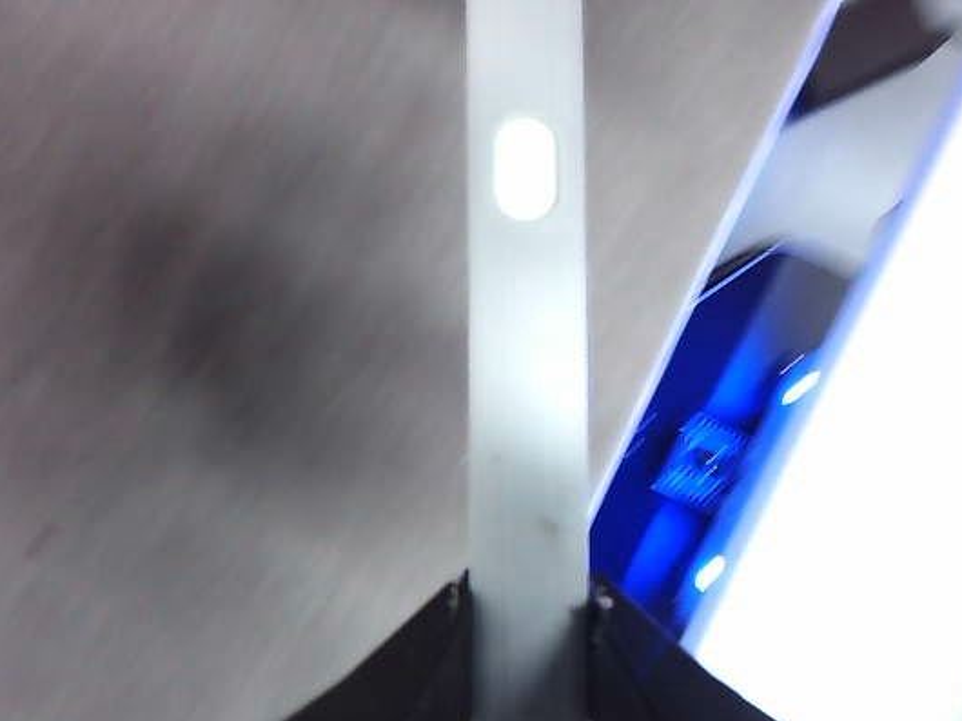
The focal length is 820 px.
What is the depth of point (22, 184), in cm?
26.2
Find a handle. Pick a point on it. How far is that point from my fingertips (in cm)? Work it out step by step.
Where the fingertips would meet: at (528, 603), depth ≈ 13.3 cm
Handle: at (525, 454), depth ≈ 11.7 cm
Ahead = object depth - fingertip depth = 11.7 - 13.3 = -1.6 cm
Right of the fingertips ≈ 0.0 cm
Down from the fingertips ≈ -2.4 cm
Distance = √(ahead² + right² + down²) = √((-1.6)² + 0.0² + (-2.4)²) = 2.9 cm
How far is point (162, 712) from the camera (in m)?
0.26
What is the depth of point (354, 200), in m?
0.27
